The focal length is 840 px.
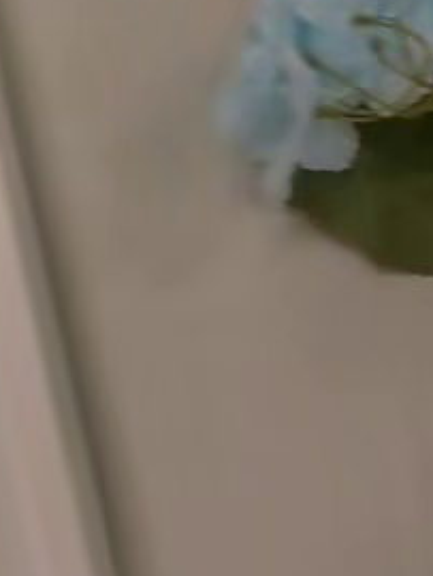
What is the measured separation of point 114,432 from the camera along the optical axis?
317mm

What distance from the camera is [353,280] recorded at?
33.0 cm

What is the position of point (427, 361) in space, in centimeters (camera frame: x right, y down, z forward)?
(8.1, 2.8, 32.8)

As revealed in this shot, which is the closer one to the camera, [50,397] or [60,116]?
[50,397]

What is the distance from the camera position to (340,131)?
1.015ft

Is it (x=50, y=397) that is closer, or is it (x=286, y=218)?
(x=50, y=397)

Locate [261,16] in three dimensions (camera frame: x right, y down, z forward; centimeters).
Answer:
(1.5, -9.3, 27.9)

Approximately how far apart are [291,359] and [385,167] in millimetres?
85

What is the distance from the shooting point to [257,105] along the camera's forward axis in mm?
301

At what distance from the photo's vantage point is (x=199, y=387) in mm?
321

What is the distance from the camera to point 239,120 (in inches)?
12.18

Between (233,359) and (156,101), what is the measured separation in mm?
108

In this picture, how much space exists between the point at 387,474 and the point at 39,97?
0.200 meters

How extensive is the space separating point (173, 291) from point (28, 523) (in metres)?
0.100

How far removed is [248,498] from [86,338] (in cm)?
8.5

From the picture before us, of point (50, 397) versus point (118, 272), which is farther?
point (118, 272)

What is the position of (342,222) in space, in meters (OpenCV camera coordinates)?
(0.049, -0.026, 0.330)

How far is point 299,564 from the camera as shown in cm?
31.5

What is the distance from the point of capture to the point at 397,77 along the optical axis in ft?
0.946

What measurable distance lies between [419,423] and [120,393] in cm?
11.4

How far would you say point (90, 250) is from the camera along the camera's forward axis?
1.068 feet
